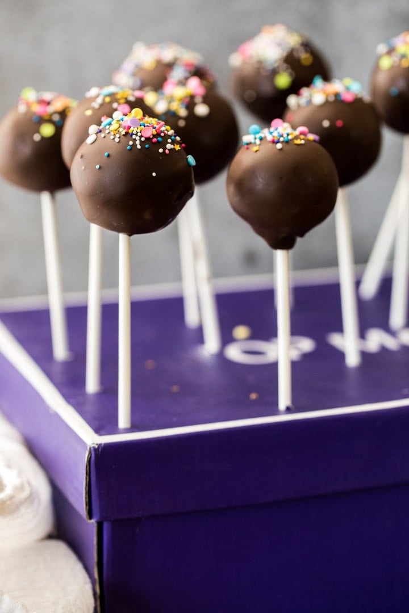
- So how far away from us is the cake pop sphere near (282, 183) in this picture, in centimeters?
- 43.0 centimetres
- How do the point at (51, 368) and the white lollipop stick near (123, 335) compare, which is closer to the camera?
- The white lollipop stick near (123, 335)
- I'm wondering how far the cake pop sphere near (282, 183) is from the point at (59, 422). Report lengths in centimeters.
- 11.6 centimetres
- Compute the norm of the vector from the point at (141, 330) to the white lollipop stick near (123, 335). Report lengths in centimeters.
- 12.3 centimetres
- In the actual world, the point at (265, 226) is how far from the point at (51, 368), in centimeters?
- 12.2 centimetres
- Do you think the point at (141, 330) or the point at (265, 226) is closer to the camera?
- The point at (265, 226)
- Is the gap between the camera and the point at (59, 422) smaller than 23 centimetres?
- Nope
